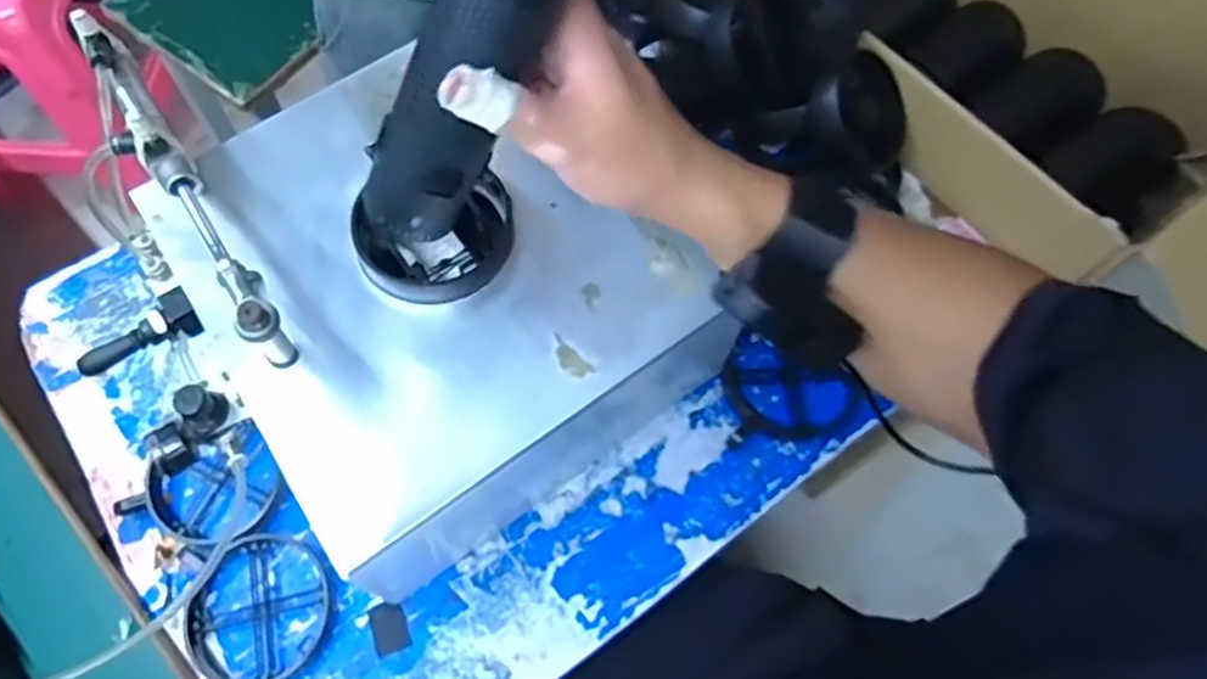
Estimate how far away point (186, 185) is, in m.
0.455
